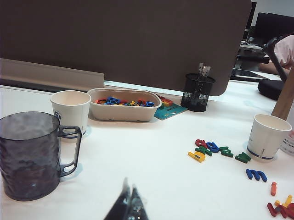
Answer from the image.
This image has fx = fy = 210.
| the bench at (138,155) range from camera | 15.9in |
| the paper cup at (268,136)–the bench at (138,155) distance | 10.2in |
| approx. length of the paper cup at (268,136) | 4.0in |
